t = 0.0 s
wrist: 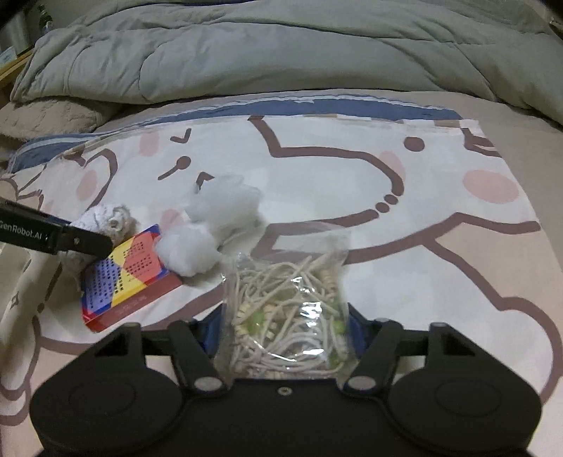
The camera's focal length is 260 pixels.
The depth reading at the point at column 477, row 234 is 176 mm.
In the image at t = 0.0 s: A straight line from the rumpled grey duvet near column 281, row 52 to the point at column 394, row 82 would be 198 mm long.
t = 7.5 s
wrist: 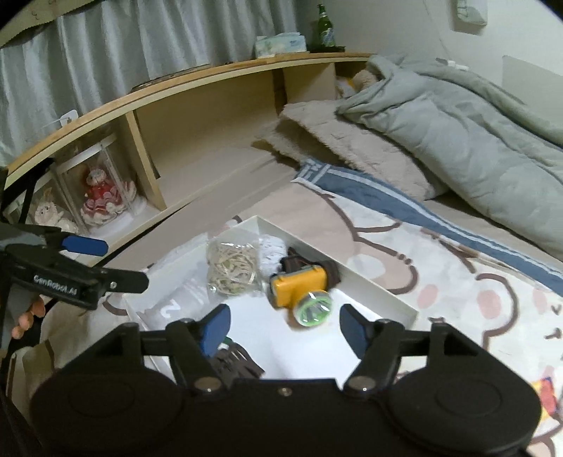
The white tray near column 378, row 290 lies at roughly 328 mm from the camera.
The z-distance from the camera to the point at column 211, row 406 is 48 mm.
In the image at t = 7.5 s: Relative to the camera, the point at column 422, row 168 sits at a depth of 531 mm.
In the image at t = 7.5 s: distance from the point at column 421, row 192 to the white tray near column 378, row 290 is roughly 318 mm
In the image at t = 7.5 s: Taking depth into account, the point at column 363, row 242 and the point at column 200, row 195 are 406 mm apart.
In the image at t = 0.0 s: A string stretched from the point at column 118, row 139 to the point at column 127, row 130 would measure 16 mm.
